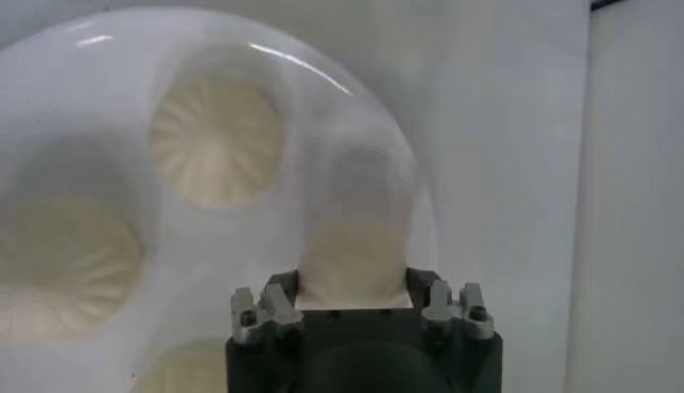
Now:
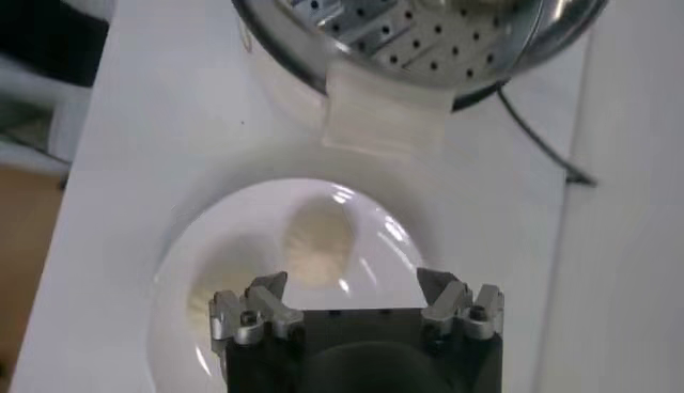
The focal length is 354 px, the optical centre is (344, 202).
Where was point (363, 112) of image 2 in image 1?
out of view
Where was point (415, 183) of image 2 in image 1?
[371, 17]
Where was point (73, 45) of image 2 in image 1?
out of view
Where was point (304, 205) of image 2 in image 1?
[178, 62]
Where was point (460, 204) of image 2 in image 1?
[445, 48]
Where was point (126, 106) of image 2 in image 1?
out of view
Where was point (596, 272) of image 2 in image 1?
[656, 119]
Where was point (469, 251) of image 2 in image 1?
[468, 120]
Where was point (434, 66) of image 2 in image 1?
out of view
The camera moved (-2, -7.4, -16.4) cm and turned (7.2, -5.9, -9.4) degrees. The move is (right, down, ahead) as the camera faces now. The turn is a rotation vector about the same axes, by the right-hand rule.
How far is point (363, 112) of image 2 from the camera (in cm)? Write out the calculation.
In image 1: out of view, so can't triangulate
Depth by eye ≈ 22.7 cm
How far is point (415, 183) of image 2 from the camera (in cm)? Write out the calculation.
In image 1: (371, 17)
Lens distortion: small
Corrected for the turn = (371, 17) rotated by (-7.2, 5.9, 9.4) degrees = (431, 77)
Disparity in y = 77 − 183 = -106 px
Pixels from centre = 77 − 202 = -125 px
Depth = (focal length × move down − pixels from centre × move ahead) / disparity = (354 × (-7.4) − (-125) × (-16.4)) / (-106) = (-2619.6 − 2050) / (-106) = -4669.6 / (-106) = 44.1 cm
